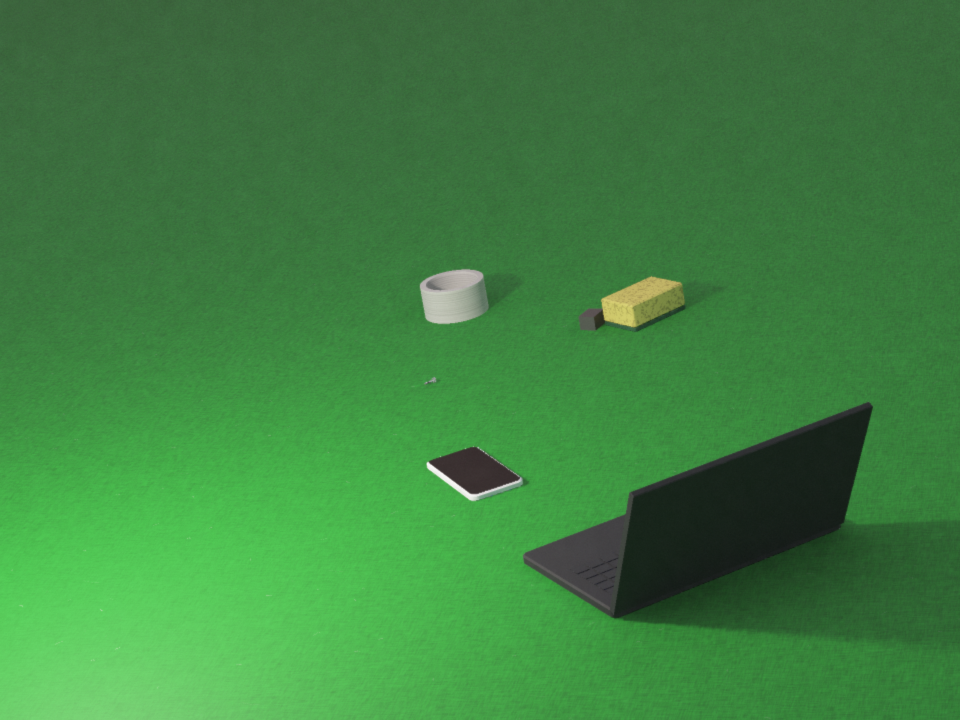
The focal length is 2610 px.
The block at column 591, row 319 vs the laptop at column 713, row 518, which is nearer the lens? Reply in plain English. Closer: the laptop
So how far away from us is point column 862, row 236 in this picture, in metres? Reply in plain English. It's 3.80 meters away.
Could you estimate how far the phone at column 474, row 473 is from the camera, in metres? Reply in plain English. Maybe 3.19 meters.
Of the two, point column 291, row 178 and point column 756, row 526, which is closest to the camera? Reply in plain English. Point column 756, row 526 is nearer the lens.
Which is the more distant of point column 837, row 538 and point column 554, row 95? Reply in plain English. Point column 554, row 95 is deeper.
